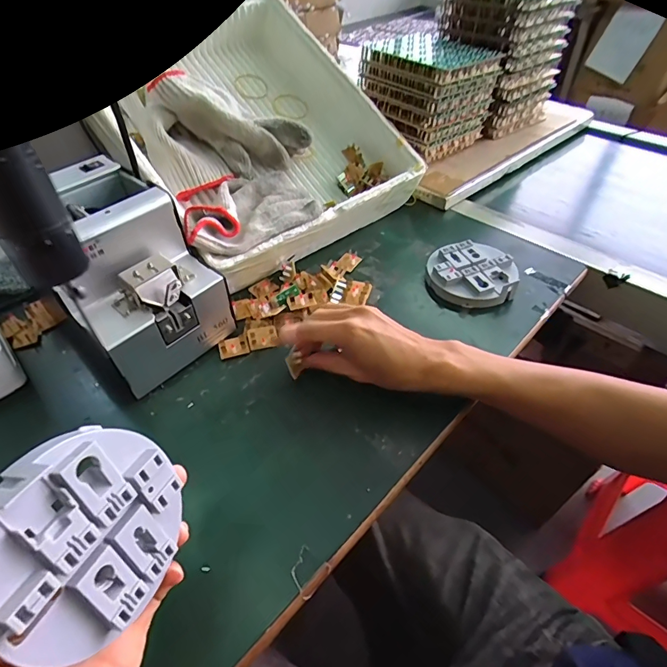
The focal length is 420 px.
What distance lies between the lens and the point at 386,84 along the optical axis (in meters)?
0.628

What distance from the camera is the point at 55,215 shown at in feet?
0.712

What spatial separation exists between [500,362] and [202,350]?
28.7 cm

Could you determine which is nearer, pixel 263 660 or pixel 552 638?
pixel 552 638

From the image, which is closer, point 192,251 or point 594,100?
point 192,251

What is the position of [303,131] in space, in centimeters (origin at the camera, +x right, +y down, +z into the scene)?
(-3.9, -26.3, 55.1)

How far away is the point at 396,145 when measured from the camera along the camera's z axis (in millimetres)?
574

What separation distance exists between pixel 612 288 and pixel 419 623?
45.4 centimetres

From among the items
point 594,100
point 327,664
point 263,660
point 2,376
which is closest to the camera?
point 2,376

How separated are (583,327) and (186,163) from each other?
0.702 meters

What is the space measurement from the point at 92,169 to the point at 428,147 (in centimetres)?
44.6

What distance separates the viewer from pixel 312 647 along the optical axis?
59.1 centimetres

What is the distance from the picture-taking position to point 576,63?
1.807m

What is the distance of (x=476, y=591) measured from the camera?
1.491 ft

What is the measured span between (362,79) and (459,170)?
20.7 centimetres

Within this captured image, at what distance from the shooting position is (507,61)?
666 millimetres

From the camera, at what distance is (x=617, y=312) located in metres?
0.547

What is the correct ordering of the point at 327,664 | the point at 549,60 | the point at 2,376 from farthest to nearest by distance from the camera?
1. the point at 549,60
2. the point at 327,664
3. the point at 2,376

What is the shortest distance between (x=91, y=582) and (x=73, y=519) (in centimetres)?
3.2

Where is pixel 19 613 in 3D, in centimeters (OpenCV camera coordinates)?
(-12.6, 11.3, 17.1)

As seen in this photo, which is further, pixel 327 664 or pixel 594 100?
pixel 594 100

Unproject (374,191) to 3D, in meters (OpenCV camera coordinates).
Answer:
(0.051, -0.177, 0.527)

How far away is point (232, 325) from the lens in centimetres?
45.3
